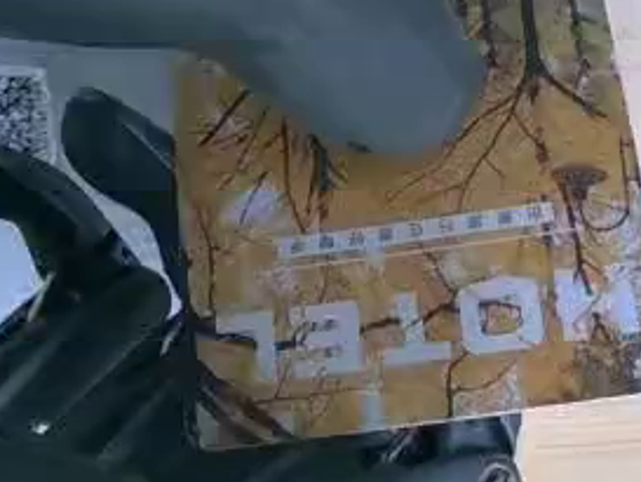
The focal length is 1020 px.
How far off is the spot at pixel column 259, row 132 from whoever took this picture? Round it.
13 centimeters
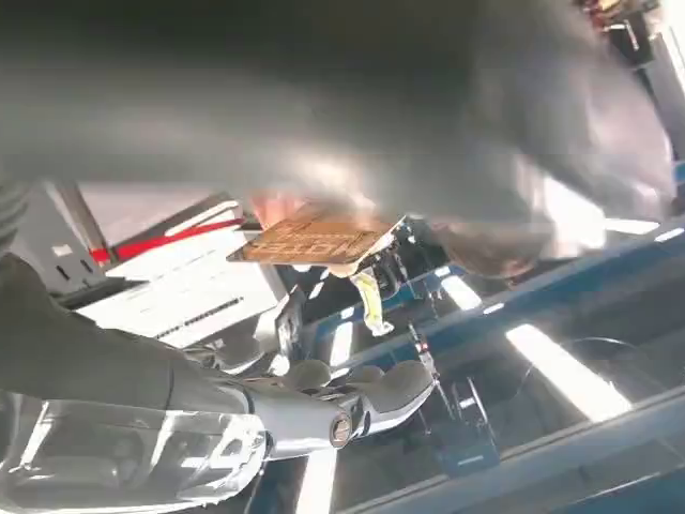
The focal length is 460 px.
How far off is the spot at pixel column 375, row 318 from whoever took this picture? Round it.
206 centimeters
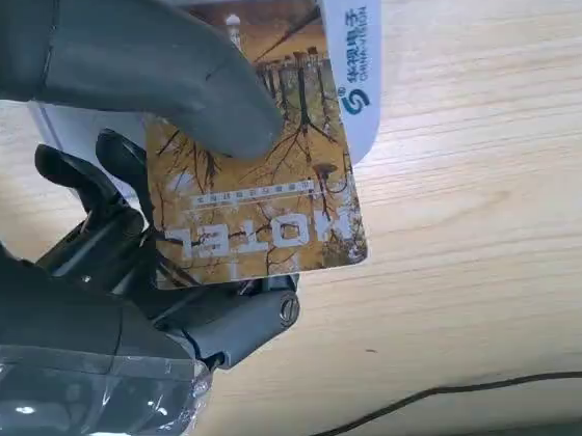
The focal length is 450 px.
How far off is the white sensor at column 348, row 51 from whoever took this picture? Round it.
17 centimeters
